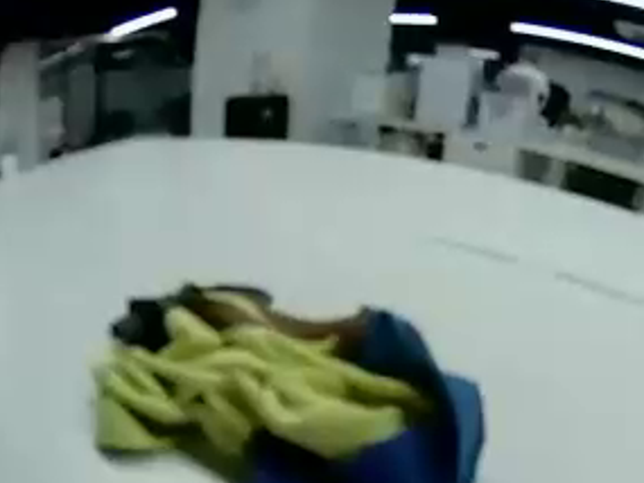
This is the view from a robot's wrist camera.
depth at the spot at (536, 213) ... 0.793 metres
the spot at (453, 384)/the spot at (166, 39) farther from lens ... The spot at (166, 39)
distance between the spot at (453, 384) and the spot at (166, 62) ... 5.424 metres
